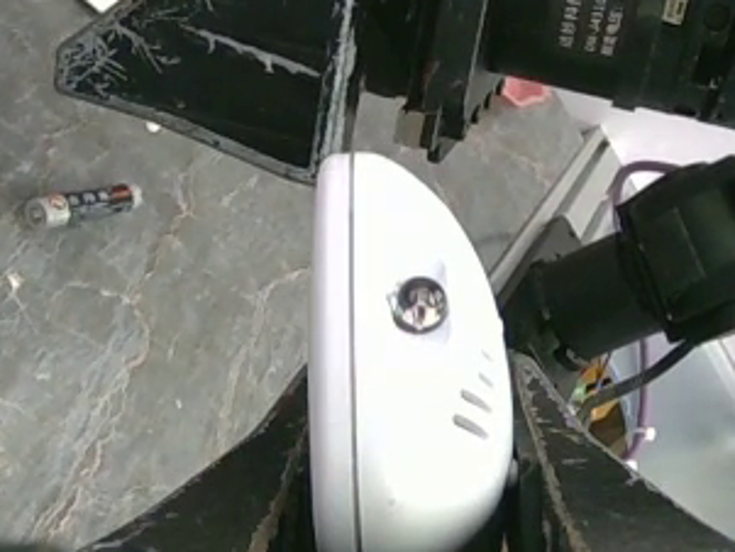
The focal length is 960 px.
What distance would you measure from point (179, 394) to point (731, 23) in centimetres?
20.9

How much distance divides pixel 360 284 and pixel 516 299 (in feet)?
1.501

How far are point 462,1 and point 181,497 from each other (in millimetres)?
144

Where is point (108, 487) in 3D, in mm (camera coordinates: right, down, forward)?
(-76, 62, 289)

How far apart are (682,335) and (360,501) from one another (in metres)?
0.446

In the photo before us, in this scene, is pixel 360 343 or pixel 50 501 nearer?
pixel 360 343

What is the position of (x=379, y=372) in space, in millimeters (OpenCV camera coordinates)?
(1, 9, 88)

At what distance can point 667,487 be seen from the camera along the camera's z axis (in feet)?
2.031

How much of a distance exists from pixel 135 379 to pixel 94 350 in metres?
0.017

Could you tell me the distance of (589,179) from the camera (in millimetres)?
744

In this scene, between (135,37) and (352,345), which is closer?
(352,345)

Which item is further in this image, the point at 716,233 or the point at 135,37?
the point at 716,233

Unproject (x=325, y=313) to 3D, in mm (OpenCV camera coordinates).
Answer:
(-4, 4, 90)

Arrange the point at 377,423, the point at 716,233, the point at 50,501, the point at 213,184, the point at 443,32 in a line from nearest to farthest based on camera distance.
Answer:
the point at 377,423 < the point at 443,32 < the point at 50,501 < the point at 213,184 < the point at 716,233

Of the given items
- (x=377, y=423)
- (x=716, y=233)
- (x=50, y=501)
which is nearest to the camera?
(x=377, y=423)

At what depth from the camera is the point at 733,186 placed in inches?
18.23

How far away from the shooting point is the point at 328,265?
0.093 meters

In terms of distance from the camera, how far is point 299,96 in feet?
0.709

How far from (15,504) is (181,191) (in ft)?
0.457

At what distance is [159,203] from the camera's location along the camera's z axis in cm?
35.3

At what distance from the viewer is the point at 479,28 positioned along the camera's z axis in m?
0.210

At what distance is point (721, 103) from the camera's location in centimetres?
21.6

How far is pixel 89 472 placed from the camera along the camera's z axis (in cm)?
28.5
